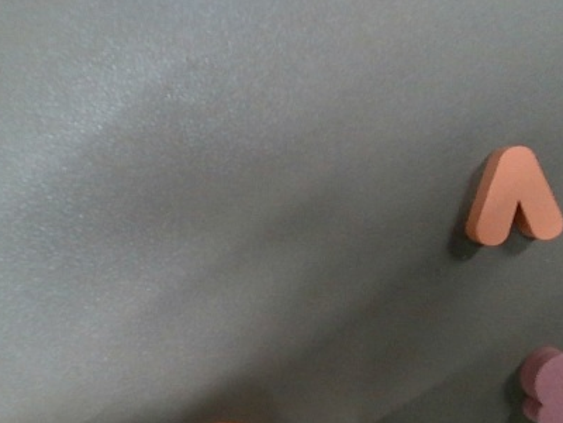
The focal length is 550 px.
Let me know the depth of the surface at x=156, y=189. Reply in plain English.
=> Somewhere near 13.8cm.
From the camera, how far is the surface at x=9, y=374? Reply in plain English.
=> The camera is 13.6cm from the surface at x=9, y=374.
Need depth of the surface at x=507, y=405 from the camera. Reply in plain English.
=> Its depth is about 14.9cm.
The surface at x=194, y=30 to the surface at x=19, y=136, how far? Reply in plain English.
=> Best guess: 5.1cm.
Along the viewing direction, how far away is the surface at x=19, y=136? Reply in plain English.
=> Its depth is about 13.4cm.
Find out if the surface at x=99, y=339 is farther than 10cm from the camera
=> Yes.
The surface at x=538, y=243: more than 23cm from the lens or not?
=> No.
